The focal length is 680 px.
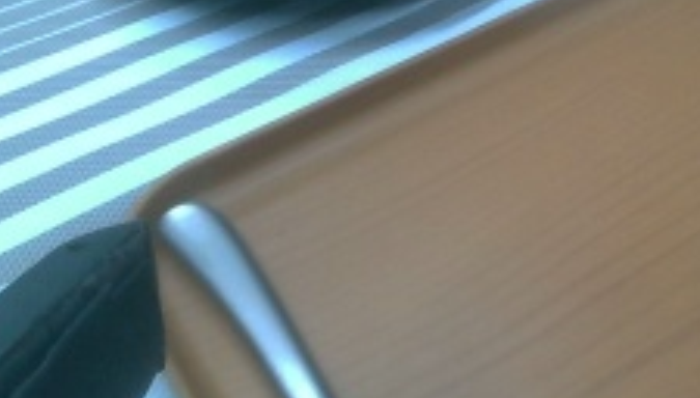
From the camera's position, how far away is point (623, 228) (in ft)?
0.661

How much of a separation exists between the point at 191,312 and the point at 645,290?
128 mm

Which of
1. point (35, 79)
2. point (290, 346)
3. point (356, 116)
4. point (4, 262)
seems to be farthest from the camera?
point (35, 79)

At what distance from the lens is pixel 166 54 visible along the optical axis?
256mm

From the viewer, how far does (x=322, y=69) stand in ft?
0.819

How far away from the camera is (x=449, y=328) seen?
183 mm

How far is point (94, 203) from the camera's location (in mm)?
214

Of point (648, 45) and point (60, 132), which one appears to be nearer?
point (60, 132)

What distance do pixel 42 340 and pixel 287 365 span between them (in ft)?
0.366

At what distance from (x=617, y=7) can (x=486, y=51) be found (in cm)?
6.4

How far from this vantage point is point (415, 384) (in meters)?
0.174

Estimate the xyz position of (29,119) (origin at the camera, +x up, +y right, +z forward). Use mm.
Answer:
(27, -109, 236)

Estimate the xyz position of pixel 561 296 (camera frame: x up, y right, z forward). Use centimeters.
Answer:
(-2.8, 6.0, 18.8)

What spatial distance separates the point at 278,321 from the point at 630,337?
0.315 ft

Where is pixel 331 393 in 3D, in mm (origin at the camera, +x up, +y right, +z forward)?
(-49, -4, 171)

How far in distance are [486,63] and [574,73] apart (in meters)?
0.032

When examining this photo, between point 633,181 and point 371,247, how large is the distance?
88mm

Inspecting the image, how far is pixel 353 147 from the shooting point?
0.725 feet

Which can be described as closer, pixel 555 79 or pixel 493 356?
pixel 493 356

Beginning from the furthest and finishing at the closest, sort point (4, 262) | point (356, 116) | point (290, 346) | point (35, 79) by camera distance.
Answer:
point (35, 79) → point (356, 116) → point (4, 262) → point (290, 346)

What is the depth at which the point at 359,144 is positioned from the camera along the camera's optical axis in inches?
8.75

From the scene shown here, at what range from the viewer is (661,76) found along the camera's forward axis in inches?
9.54

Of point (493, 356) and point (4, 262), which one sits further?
point (4, 262)
